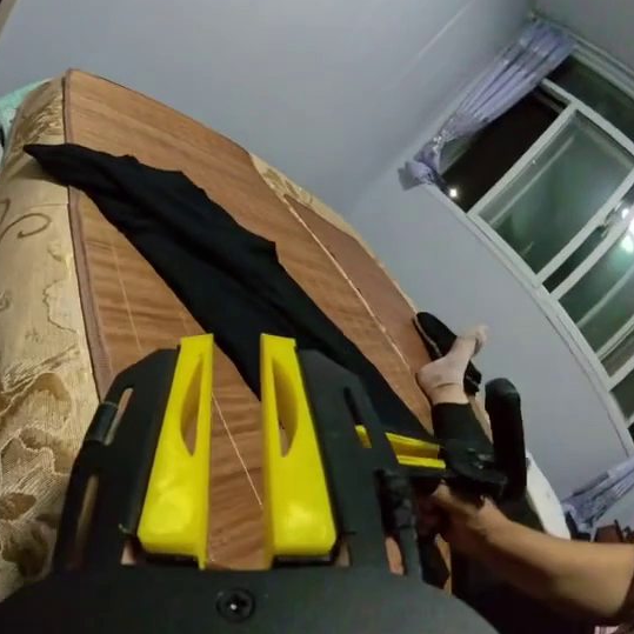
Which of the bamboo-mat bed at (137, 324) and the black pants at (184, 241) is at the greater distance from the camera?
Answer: Looks like the black pants.
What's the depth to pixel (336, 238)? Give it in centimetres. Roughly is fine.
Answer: The depth is 161 centimetres.
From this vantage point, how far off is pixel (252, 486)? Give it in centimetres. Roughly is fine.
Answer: About 31 centimetres.
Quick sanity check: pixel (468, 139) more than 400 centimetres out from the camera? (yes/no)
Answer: no
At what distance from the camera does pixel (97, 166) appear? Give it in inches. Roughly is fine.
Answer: About 18 inches from the camera.
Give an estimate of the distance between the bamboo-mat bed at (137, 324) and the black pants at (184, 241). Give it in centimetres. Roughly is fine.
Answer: approx 22 centimetres
